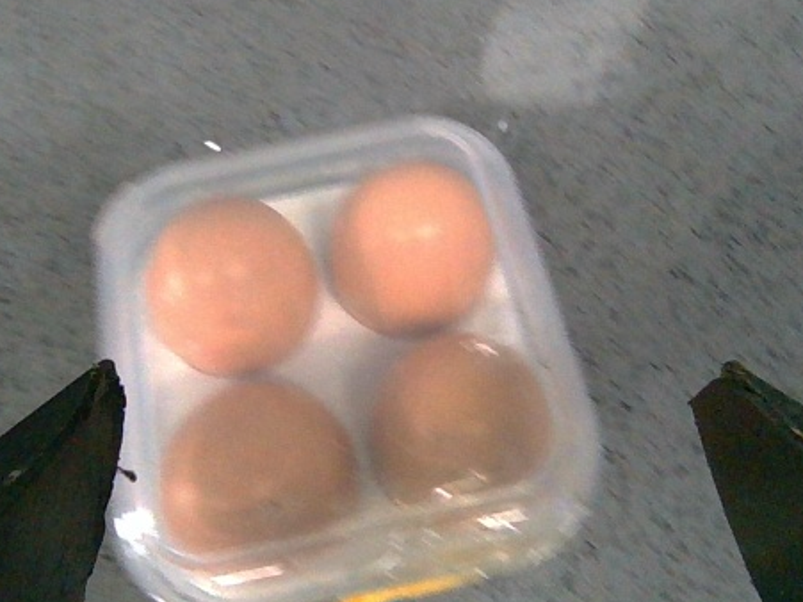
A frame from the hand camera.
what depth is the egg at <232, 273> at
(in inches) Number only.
6.0
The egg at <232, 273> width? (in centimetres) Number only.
3.8
